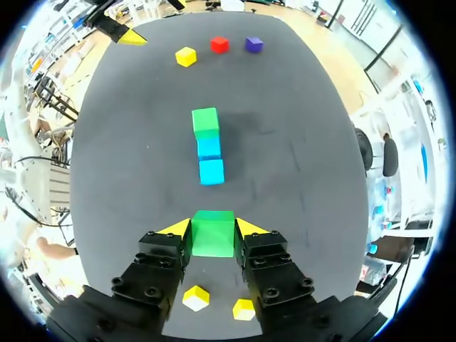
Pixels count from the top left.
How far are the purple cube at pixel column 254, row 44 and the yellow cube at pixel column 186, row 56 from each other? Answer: 15.8 centimeters
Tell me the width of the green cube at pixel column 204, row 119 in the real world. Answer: 3.0 centimeters, roughly.
